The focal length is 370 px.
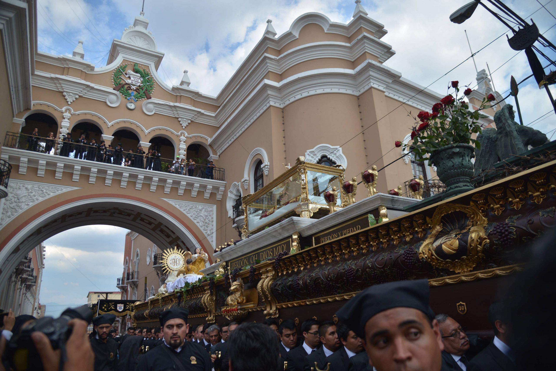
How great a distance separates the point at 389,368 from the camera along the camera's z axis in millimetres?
1384

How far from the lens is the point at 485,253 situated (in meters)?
3.07

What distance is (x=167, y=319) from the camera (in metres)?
3.67

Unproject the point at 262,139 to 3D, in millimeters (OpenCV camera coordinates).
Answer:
(-632, -1806, 14500)

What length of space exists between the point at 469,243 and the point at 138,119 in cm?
1724

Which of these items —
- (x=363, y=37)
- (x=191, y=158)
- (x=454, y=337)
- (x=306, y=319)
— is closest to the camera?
(x=454, y=337)

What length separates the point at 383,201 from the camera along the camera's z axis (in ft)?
18.6

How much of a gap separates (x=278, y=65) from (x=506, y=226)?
13.0 m

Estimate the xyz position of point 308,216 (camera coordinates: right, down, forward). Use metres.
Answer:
(0.63, 0.64, 7.66)

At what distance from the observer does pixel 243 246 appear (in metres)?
9.02

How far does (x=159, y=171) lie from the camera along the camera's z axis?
1677 cm

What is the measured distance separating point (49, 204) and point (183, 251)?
5976 mm

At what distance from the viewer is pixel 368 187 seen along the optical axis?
637 cm

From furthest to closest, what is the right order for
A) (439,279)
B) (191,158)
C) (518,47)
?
(191,158) > (518,47) > (439,279)

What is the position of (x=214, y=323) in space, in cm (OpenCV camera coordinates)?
(-140, 307, 812)

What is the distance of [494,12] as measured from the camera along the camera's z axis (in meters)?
6.80

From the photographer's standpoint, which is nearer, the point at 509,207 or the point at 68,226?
the point at 509,207

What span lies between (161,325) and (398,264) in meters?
2.56

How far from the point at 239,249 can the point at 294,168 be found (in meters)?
2.59

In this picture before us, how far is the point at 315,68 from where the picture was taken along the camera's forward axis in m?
13.9

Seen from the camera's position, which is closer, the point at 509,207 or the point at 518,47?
the point at 509,207

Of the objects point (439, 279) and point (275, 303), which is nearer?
point (439, 279)

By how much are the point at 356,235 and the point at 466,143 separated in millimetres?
1669
